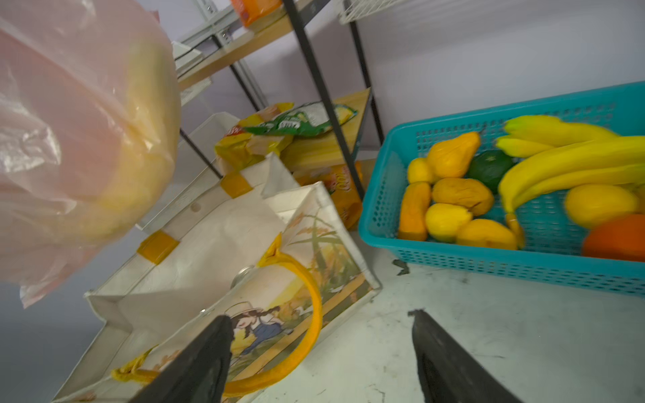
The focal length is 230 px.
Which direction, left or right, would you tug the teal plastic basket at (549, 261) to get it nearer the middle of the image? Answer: Left
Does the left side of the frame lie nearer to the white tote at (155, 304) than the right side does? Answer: Yes
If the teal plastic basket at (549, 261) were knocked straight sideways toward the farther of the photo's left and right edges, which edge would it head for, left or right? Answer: Left
